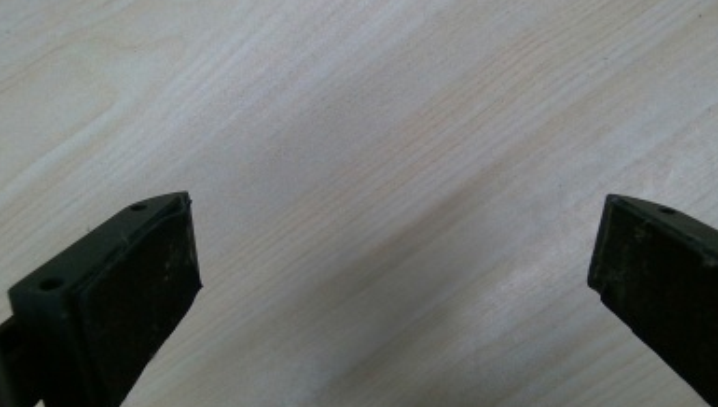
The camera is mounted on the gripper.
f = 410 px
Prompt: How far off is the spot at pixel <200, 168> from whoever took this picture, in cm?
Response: 14.2 cm

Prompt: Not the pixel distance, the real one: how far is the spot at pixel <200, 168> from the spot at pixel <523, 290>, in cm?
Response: 11.8 cm

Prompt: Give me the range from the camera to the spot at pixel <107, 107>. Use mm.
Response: 144 mm

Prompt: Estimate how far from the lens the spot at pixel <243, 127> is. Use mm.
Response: 141 mm

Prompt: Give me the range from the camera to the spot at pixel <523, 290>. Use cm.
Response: 13.5 cm

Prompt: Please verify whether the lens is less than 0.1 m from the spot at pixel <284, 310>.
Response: no

